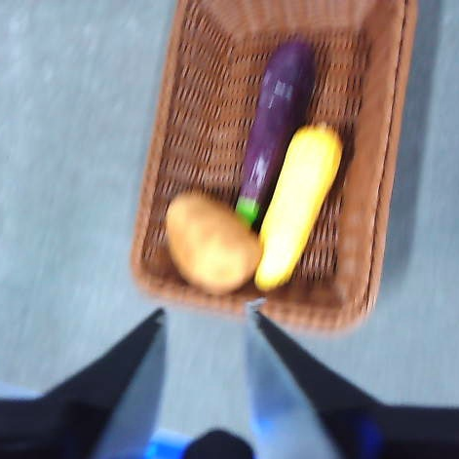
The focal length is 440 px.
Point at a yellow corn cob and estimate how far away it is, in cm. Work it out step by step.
Location: (315, 150)
Endpoints: (272, 200), (316, 215)
Apparent size = sqrt((316 - 272)**2 + (215 - 200)**2) = 46 px
Actual size ~ 3.5 cm
Distance = focal length * actual size / apparent size = 440 * 3.5 / 46 = 33.5 cm
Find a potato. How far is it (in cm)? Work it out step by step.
Location: (215, 248)
Endpoints: (171, 204), (244, 282)
Apparent size = sqrt((244 - 171)**2 + (282 - 204)**2) = 107 px
Actual size ~ 8.4 cm
Distance = focal length * actual size / apparent size = 440 * 8.4 / 107 = 34.5 cm
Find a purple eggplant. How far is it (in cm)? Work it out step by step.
Location: (286, 87)
Endpoints: (248, 223), (299, 41)
Apparent size = sqrt((299 - 248)**2 + (223 - 41)**2) = 189 px
Actual size ~ 15.0 cm
Distance = focal length * actual size / apparent size = 440 * 15.0 / 189 = 34.9 cm
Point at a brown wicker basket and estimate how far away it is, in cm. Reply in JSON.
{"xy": [223, 39], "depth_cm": 40.7}
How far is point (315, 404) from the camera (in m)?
0.078
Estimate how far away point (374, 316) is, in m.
0.353
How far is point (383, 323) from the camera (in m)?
0.350
